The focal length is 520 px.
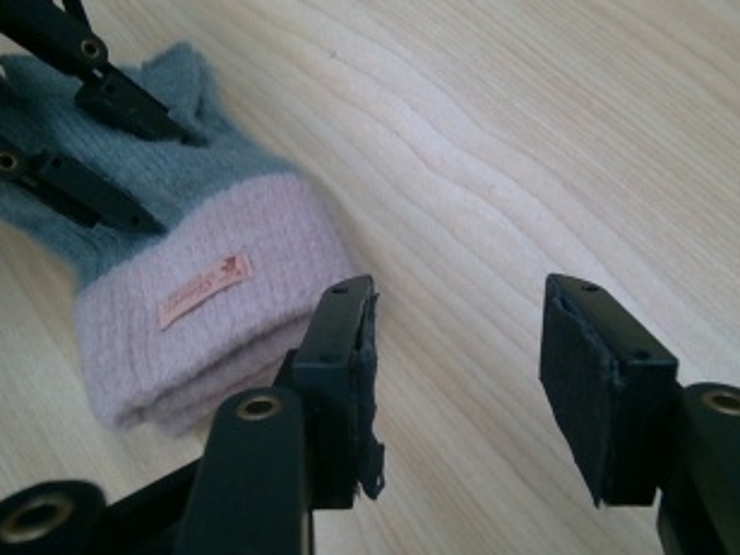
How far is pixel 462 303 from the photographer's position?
0.182 m

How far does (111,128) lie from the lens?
0.614ft

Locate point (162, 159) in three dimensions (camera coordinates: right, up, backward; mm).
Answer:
(-71, 40, -186)

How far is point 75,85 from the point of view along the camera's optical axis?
7.43 inches

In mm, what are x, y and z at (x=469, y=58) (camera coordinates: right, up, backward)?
(42, 92, -218)

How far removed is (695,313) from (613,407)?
0.130m

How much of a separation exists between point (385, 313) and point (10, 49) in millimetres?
208

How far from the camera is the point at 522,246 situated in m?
0.186

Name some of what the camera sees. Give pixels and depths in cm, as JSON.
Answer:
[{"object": "glove", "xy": [205, 306], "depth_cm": 16.4}]

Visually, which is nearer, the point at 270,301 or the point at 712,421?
the point at 712,421

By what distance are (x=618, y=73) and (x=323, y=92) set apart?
12.3 centimetres

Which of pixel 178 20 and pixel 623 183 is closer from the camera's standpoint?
pixel 623 183

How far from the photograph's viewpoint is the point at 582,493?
0.157 m

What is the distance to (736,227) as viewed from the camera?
0.589 ft

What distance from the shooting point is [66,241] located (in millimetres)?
191

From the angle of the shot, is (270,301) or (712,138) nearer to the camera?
(270,301)

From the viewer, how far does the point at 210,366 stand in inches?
6.30

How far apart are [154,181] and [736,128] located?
0.218m
